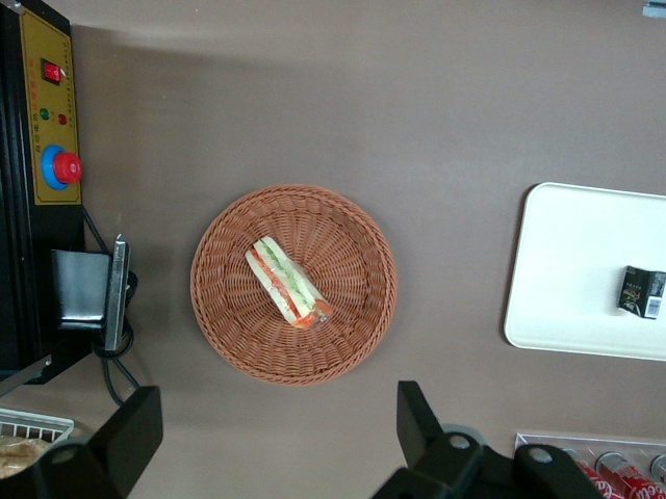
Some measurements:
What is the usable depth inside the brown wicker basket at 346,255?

roughly 0.041 m

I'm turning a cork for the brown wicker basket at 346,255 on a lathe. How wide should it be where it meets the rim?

roughly 0.274 m

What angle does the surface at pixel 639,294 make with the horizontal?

roughly 88 deg

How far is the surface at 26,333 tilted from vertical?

roughly 18 deg

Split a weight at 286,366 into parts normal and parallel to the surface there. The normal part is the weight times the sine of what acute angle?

roughly 42 deg

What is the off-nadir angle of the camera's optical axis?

roughly 7 deg

